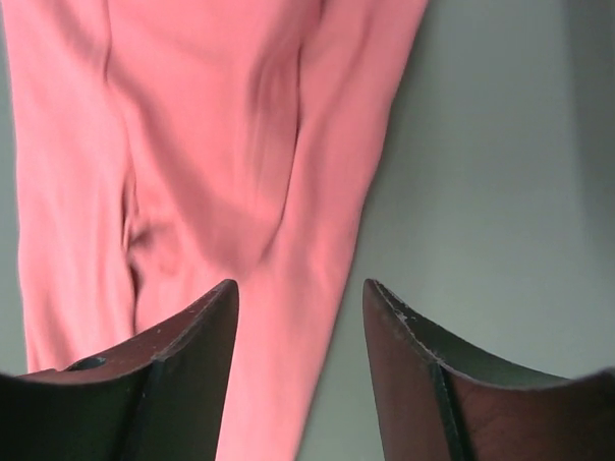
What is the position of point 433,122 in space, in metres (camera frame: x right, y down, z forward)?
(0.058, -0.049, 0.182)

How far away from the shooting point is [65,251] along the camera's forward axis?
10.98 inches

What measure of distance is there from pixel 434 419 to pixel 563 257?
14.4 centimetres

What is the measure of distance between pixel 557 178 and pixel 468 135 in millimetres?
42

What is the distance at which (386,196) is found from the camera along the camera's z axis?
0.649 ft

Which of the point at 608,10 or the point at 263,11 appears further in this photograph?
the point at 263,11

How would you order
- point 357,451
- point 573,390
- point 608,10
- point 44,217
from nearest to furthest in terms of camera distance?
point 573,390 < point 608,10 < point 357,451 < point 44,217

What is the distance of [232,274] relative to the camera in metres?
0.234

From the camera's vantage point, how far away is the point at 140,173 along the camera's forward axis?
9.29 inches

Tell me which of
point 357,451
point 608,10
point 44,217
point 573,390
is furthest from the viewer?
point 44,217

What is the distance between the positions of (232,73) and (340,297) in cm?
13.1

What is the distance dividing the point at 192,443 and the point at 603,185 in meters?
0.181

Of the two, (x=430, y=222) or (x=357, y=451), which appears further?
(x=357, y=451)

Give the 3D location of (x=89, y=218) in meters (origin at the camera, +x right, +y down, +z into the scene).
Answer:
(-0.144, -0.008, 0.262)

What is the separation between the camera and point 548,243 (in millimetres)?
178

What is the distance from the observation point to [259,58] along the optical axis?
197 millimetres

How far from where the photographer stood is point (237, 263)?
0.757ft

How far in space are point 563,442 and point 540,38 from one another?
0.558ft

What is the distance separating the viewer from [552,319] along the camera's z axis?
18.5 cm

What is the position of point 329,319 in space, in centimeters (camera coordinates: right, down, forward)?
(1.2, 5.0, 22.5)

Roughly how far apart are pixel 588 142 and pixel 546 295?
0.230 feet

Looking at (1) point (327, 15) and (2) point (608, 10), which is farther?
(1) point (327, 15)

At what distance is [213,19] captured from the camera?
0.200 meters
